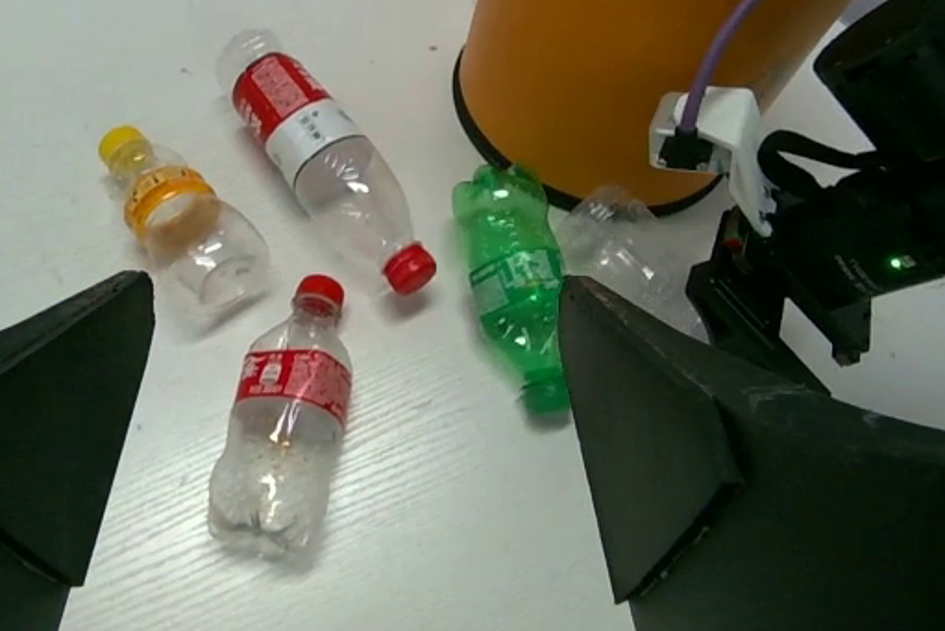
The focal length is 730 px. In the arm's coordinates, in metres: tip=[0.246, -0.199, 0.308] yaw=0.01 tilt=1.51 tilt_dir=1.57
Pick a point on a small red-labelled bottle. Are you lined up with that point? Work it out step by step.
Small red-labelled bottle: at (282, 415)
Spot straight below the gripper: (302, 559)
Offset right in the picture ≈ -0.015 m
Offset up in the picture ≈ 0.059 m
Picture right, in the arm's axes = (cos(yaw), sin(yaw)) = (cos(0.01), sin(0.01)) = (1.000, 0.010)
Picture up, in the arm's axes = (-sin(yaw), cos(yaw)) = (-0.010, 1.000)
Move = offset right × picture right + offset up × picture up = -0.015 × (1.000, 0.010) + 0.059 × (-0.010, 1.000) = (-0.016, 0.059) m
Target = tip + move = (0.246, -0.199) + (-0.016, 0.059) = (0.230, -0.140) m
Length of the move = √((-0.016)² + 0.059²) = 0.061 m
Lined up (within 0.02 m)? 0.061 ≥ 0.02, so no
